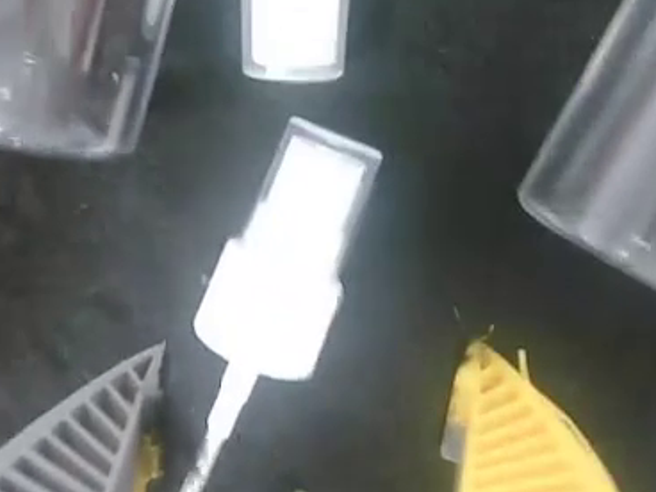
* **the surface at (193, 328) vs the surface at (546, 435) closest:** the surface at (546, 435)
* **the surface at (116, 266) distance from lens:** 171 millimetres
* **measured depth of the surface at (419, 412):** 177 millimetres
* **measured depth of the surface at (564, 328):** 174 millimetres
